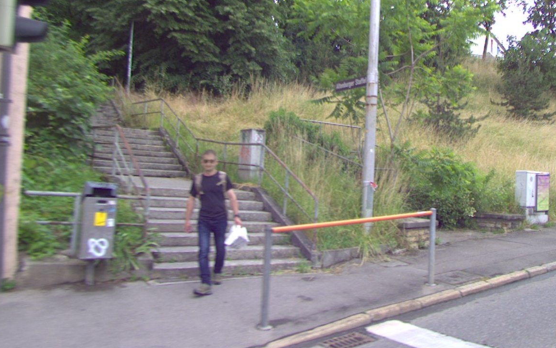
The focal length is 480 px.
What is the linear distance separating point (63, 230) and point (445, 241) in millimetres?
6351

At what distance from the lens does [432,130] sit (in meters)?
17.6

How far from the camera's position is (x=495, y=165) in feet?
40.5

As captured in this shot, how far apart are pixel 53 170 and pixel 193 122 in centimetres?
824

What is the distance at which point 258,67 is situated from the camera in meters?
21.0

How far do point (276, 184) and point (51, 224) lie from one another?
4.21 meters

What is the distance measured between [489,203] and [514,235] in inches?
58.0

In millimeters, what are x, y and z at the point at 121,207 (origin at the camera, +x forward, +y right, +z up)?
(6721, -2052, -425)

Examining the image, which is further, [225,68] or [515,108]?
[515,108]

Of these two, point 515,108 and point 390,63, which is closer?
point 390,63

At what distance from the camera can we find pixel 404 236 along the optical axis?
27.8ft

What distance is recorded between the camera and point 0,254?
558cm

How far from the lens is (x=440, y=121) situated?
20.8 metres

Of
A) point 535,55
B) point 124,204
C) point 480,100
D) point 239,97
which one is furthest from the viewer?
point 535,55

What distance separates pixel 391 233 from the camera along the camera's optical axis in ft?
27.6

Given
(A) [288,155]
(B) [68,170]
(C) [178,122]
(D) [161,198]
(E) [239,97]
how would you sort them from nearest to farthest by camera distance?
1. (B) [68,170]
2. (D) [161,198]
3. (A) [288,155]
4. (C) [178,122]
5. (E) [239,97]

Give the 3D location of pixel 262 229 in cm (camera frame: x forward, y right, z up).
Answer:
(818, -24, -89)

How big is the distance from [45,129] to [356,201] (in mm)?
5656

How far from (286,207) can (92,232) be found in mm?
3711

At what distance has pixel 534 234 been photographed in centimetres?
964

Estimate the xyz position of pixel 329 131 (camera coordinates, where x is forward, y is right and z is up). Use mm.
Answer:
(15015, 1650, 1305)

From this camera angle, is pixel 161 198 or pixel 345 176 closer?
pixel 161 198

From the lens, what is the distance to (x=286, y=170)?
8.79m
